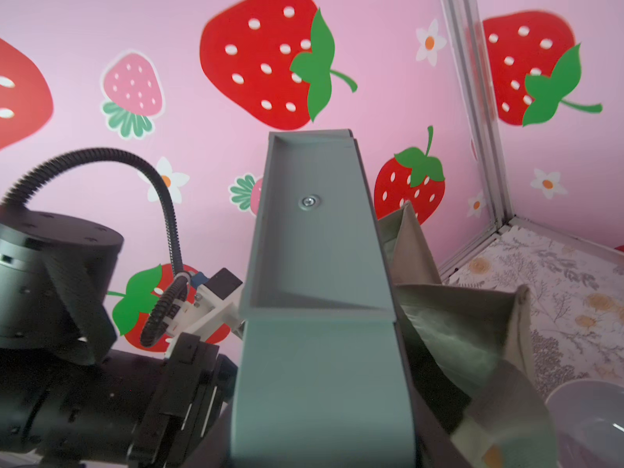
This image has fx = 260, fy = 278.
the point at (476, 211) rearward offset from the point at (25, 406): 45.7 cm
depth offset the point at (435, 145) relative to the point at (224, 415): 42.9 cm
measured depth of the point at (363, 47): 40.0 cm
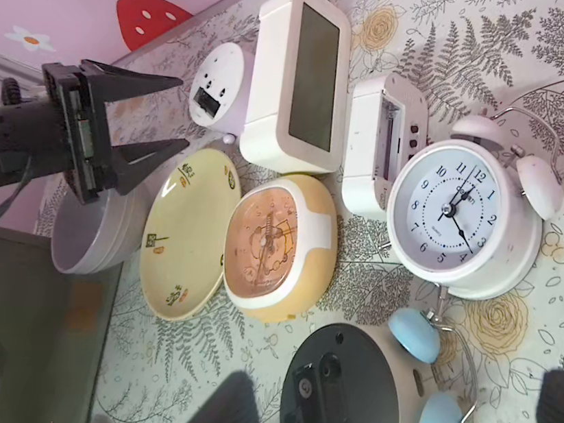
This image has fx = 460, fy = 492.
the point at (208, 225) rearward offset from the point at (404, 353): 22.8 cm
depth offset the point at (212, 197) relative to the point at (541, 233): 25.6 cm
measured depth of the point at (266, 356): 39.7 cm
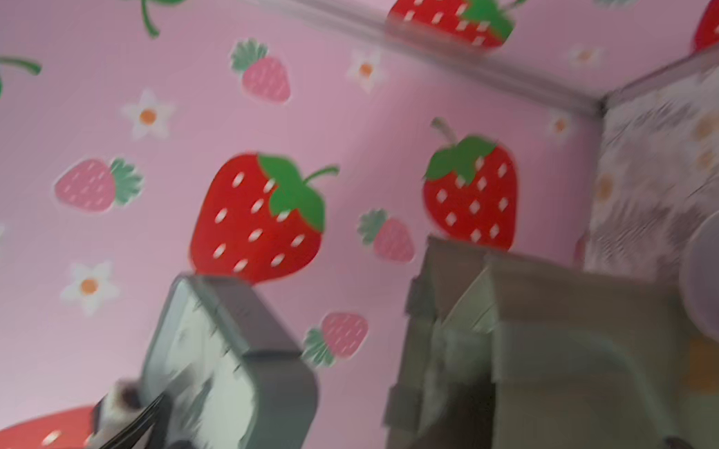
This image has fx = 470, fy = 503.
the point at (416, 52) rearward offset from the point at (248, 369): 44.8 cm
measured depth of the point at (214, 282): 31.3 cm
